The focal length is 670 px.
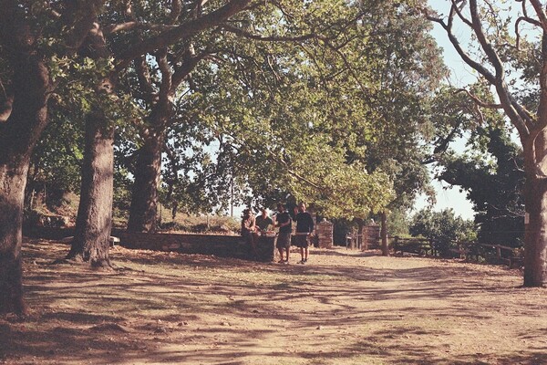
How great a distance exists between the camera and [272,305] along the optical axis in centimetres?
1192

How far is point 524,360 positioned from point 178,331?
4350 mm

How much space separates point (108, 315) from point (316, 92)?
379 inches

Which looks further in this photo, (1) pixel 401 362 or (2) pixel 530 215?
(2) pixel 530 215

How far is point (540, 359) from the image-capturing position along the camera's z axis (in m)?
7.63

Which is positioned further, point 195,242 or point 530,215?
point 195,242

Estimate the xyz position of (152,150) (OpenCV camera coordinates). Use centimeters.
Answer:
(-408, -109, 2267)

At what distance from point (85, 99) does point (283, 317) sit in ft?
15.1

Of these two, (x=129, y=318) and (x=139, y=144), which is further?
(x=139, y=144)

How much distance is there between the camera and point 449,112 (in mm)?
23547

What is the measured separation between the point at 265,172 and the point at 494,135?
2162 cm

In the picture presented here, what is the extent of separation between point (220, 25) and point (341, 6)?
3226mm

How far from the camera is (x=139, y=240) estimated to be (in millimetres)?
21297

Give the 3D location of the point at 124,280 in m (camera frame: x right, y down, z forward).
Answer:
(-2.75, 1.81, 12.41)

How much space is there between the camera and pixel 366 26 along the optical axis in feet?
46.6

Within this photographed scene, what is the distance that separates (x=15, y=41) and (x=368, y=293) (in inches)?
357

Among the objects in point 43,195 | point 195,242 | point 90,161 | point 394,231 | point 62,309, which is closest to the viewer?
point 62,309

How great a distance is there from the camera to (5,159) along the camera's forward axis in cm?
857

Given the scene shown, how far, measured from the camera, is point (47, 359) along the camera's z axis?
695cm

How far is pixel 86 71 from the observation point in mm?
9867

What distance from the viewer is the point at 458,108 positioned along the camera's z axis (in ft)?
68.8

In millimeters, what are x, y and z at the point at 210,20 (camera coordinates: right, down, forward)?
(-1163, -2970, 12328)

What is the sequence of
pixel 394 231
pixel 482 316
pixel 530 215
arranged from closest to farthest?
pixel 482 316 < pixel 530 215 < pixel 394 231
